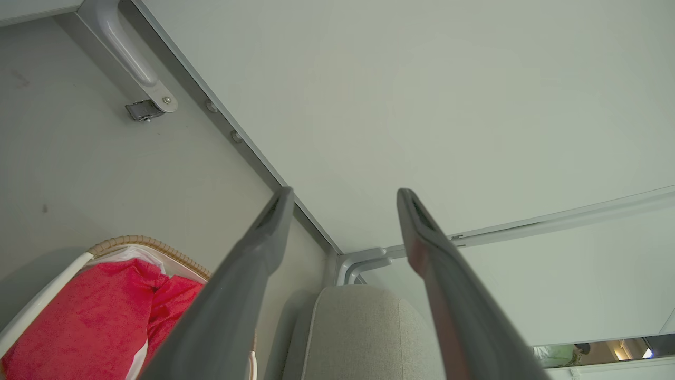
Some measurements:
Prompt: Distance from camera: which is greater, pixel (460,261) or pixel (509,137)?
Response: Pixel (509,137)

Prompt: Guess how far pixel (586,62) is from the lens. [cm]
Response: About 46.0 centimeters

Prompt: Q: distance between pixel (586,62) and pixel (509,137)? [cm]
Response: About 18.9 centimeters

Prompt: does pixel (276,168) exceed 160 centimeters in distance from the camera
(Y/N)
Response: N

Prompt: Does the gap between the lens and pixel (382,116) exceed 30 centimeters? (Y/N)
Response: Y

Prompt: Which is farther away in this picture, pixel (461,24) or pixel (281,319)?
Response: Pixel (281,319)

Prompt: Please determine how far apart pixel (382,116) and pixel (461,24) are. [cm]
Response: About 22.4 centimeters

